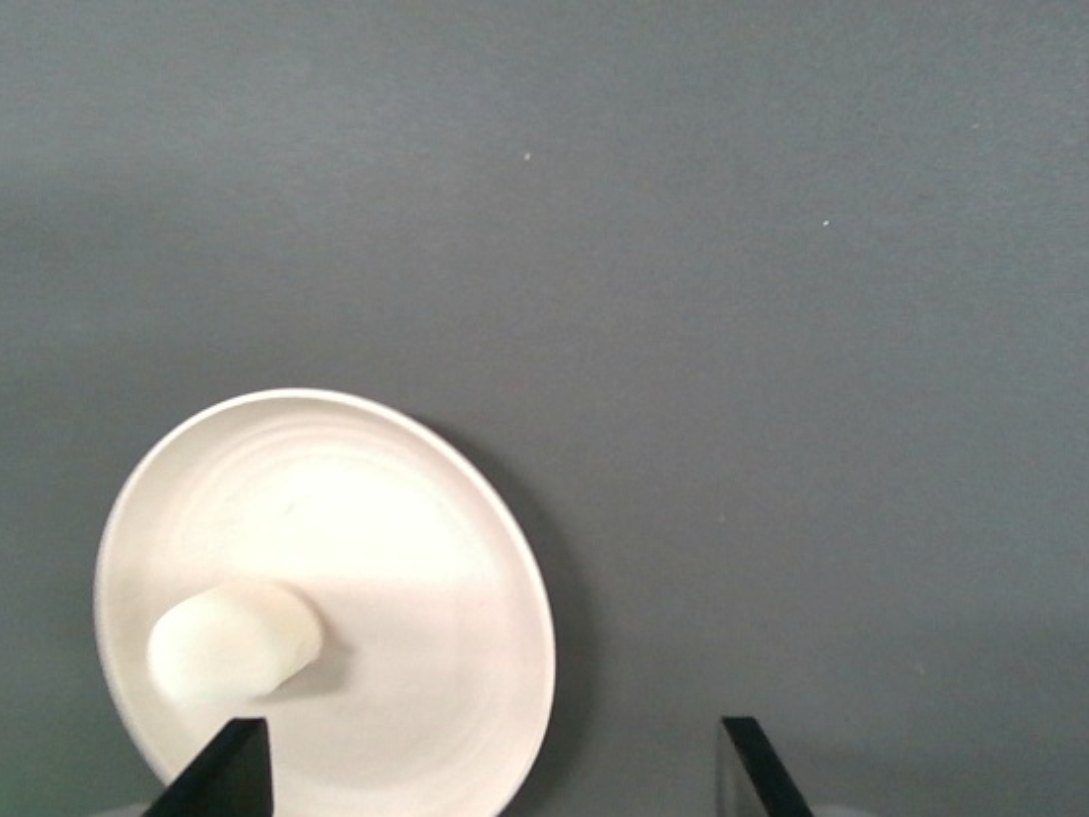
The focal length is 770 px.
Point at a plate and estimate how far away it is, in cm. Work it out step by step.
Location: (408, 733)
Endpoints: (128, 478), (525, 776)
Apparent size = sqrt((525 - 128)**2 + (776 - 478)**2) = 496 px
True size ~ 19.4 cm
Depth = focal length * true size / apparent size = 770 * 19.4 / 496 = 30.1 cm
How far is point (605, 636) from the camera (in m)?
0.30
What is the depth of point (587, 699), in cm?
30.2
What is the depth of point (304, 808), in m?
0.33
